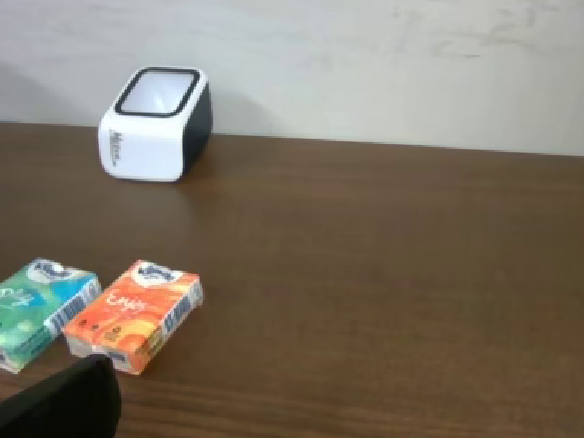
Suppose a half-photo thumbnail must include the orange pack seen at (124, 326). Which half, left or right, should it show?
left

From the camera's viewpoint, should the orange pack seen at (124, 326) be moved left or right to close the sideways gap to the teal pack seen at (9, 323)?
left

